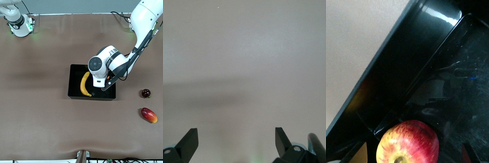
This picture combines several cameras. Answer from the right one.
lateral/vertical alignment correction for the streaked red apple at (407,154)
0.7 cm to the left; 0.2 cm down.
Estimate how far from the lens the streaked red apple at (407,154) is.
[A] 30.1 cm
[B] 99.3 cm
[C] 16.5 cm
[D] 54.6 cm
C
